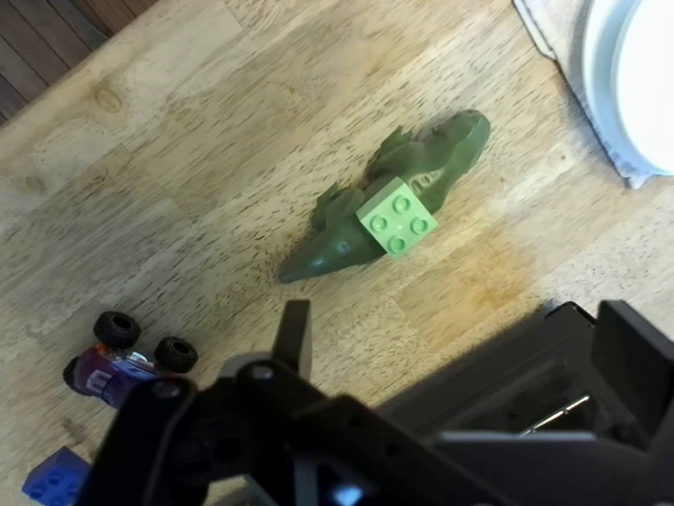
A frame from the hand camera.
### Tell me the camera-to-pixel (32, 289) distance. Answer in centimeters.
Approximately 34.5 centimeters

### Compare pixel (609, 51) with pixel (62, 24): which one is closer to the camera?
Pixel (609, 51)

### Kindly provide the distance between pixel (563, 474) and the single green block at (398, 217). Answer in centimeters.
Approximately 20.8 centimeters

